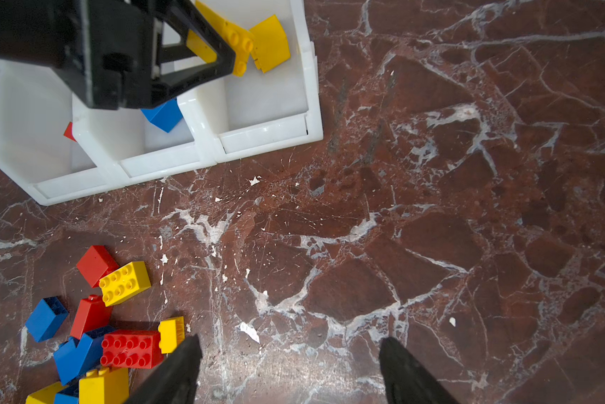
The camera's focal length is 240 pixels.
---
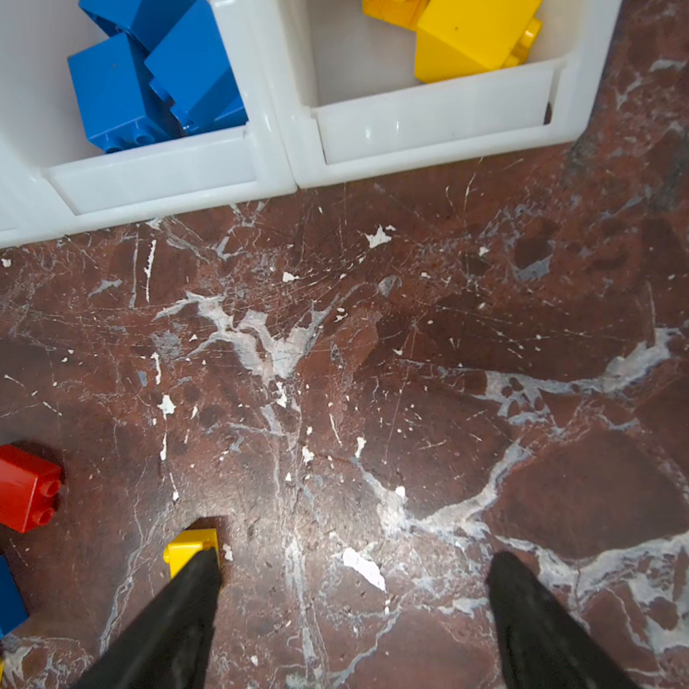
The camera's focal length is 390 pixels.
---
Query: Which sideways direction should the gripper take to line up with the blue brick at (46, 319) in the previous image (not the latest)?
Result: left
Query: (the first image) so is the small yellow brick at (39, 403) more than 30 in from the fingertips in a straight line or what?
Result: no
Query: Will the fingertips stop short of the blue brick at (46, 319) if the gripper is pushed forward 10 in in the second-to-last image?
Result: no
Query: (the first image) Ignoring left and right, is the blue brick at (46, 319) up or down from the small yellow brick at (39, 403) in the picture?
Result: up
